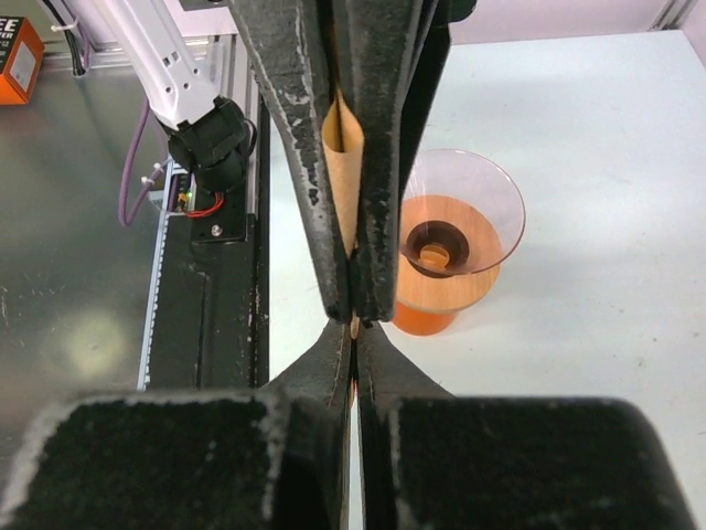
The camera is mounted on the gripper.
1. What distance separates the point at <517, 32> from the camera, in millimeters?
~782mm
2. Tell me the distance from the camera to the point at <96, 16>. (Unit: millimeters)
~698mm
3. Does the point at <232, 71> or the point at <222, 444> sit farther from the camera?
the point at <232, 71>
